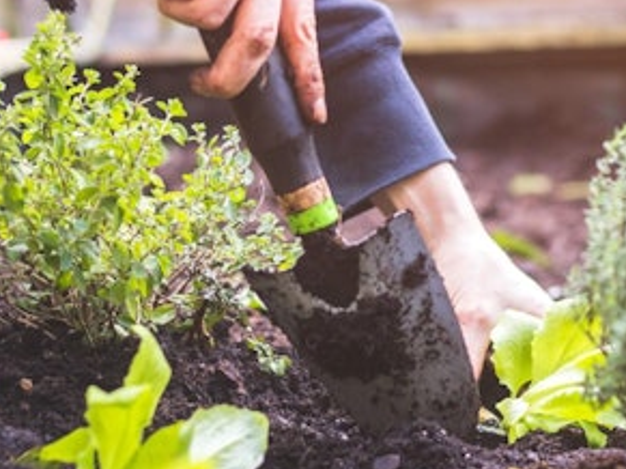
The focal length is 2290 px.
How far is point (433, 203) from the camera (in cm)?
131.6
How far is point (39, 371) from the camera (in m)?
1.17
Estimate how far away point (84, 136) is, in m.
1.14
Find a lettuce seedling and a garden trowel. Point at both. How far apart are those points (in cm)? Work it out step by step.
Lettuce seedling: at (151, 457), depth ≈ 100.1 cm
Garden trowel: at (356, 282), depth ≈ 119.5 cm
Gap across the image ≈ 11.6 cm
Depth gap = 119.5 − 100.1 = 19.4 cm
Total distance = √(gap across the image² + depth gap²) = √(11.6² + 19.4²) = 22.6 cm
